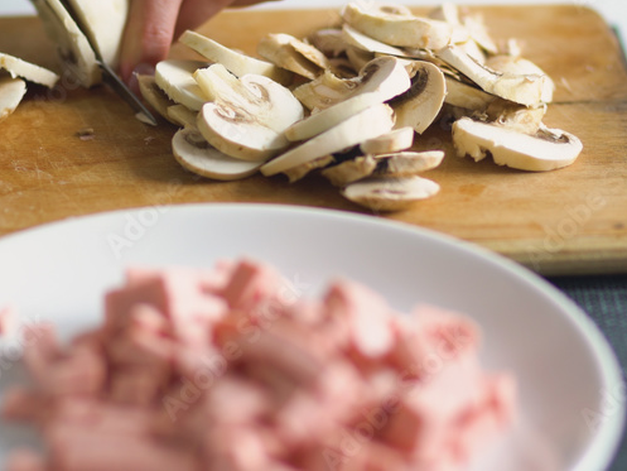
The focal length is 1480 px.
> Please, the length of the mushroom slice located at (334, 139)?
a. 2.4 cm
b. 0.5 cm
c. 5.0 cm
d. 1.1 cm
c
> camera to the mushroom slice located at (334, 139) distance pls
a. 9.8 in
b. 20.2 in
b
